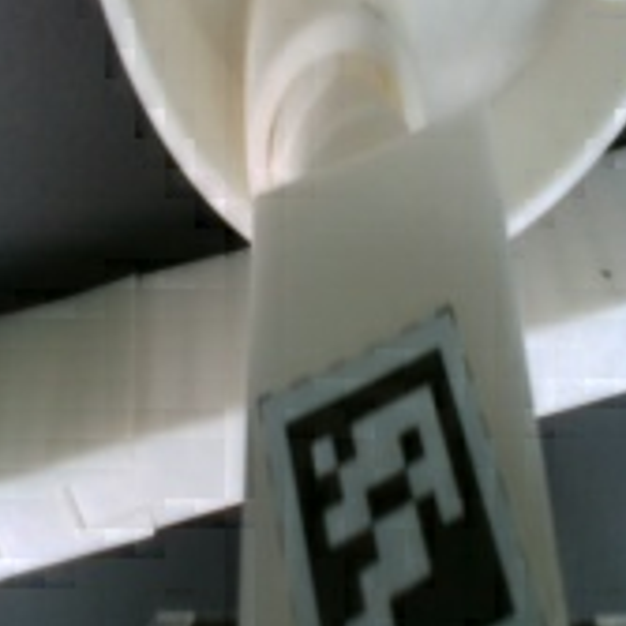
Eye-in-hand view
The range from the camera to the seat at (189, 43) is 111mm.
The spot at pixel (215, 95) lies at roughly 114mm from the camera.
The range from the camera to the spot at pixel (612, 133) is 118mm.
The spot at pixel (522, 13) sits 127mm from the camera.
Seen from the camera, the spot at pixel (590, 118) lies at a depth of 119mm.
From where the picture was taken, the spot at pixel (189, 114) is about 108mm away.
